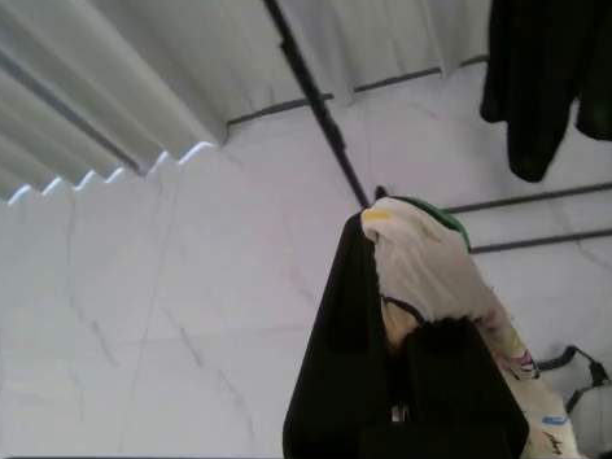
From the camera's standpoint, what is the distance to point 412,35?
1.456 meters

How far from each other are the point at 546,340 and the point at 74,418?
145.2cm

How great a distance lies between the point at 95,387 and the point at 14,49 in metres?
1.108

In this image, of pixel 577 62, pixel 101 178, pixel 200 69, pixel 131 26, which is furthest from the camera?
pixel 101 178

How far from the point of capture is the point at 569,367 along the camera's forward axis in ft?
3.171

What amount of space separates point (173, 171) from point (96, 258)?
1.490 ft

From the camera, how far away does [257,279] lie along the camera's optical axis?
1420 millimetres

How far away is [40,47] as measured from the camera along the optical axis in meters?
1.397

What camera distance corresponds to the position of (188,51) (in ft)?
5.108

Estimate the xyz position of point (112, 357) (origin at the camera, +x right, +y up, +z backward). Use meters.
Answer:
(-0.653, -0.434, -1.486)

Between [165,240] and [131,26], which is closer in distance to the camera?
[131,26]

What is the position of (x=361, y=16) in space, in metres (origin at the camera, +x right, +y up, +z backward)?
(0.188, 0.720, -1.414)

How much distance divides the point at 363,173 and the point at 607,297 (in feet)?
2.680

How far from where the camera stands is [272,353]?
127.8 cm

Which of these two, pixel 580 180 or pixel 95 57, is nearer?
pixel 580 180

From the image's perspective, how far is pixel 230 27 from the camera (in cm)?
148.7

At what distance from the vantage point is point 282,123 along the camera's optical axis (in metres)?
1.714

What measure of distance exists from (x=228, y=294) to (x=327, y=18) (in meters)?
0.988

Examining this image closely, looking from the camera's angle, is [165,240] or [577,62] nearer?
[577,62]

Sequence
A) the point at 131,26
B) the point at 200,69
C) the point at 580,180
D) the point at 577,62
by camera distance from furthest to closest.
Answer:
the point at 200,69 > the point at 131,26 > the point at 580,180 > the point at 577,62

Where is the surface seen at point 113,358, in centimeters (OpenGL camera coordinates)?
(-64.6, -43.7, -148.1)

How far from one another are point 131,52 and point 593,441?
1.601 metres

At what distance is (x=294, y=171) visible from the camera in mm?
1575
